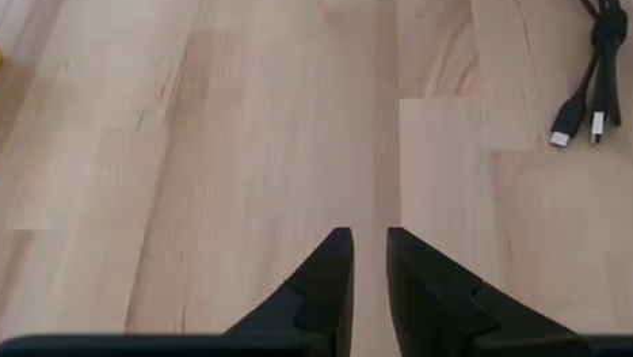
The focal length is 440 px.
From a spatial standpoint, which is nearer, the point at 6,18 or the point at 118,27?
the point at 118,27

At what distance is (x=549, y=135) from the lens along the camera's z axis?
0.745 ft

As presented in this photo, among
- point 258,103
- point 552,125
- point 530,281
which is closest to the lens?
point 530,281

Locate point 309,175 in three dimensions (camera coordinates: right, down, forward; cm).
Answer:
(-0.4, -0.2, 24.0)

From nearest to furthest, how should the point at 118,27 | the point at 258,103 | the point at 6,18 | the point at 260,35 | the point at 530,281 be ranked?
the point at 530,281
the point at 258,103
the point at 260,35
the point at 118,27
the point at 6,18

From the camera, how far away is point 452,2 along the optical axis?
10.75 inches

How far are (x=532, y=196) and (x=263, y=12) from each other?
0.204 metres

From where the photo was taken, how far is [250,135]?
10.14 inches

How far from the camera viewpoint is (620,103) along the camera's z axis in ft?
0.745

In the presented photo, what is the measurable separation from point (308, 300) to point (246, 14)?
267 mm

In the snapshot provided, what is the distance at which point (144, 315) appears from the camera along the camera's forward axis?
0.737 ft

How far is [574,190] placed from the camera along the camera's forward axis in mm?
213

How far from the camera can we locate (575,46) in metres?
0.246

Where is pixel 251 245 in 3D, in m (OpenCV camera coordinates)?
(-0.034, 0.035, 0.230)

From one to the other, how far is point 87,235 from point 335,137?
14.9 centimetres

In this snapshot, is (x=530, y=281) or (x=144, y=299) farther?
(x=144, y=299)

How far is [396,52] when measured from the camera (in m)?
0.264

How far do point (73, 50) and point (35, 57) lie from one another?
1.16 inches

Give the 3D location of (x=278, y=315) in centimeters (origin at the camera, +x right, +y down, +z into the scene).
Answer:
(-0.6, 2.0, 6.5)

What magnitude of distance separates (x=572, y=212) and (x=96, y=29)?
0.326 m

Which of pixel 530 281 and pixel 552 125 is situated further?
pixel 552 125

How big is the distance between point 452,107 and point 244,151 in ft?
0.393

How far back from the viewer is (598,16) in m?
0.242
